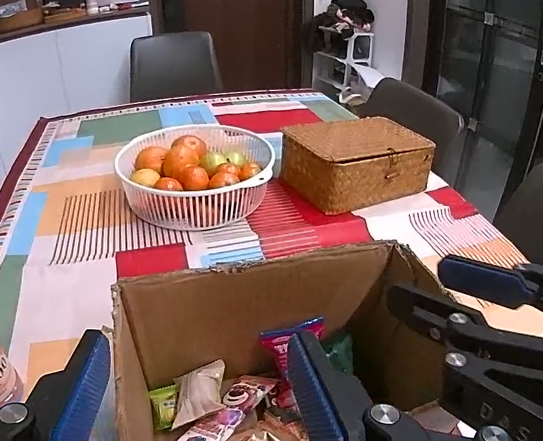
The distance from the camera to pixel (74, 434) comes out to 2.9 inches.
The open cardboard box at (235, 303) appears at a camera distance of 12.0 inches.
From where the picture was taken, the patterned tablecloth at (74, 212) is about 23.8 inches away.
Seen from the camera, of pixel (9, 96) and the closed wicker box at (357, 160) the further one is pixel (9, 96).
In camera coordinates, pixel (347, 309) has a depth of 13.9 inches.
Measured in 3D, the distance from the open cardboard box at (235, 303) to pixel (187, 162) is 14.5 inches.
The range from the camera to pixel (13, 77) is 60.9 inches.
From the viewpoint of this photo, pixel (278, 247) is 21.7 inches away.
